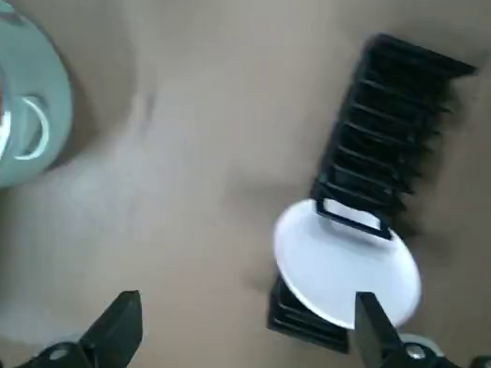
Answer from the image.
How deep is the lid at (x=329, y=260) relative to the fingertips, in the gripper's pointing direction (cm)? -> Around 28.3 centimetres forward.
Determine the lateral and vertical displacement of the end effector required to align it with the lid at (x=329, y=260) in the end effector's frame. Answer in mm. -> Shift 79 millimetres to the right and 93 millimetres down.
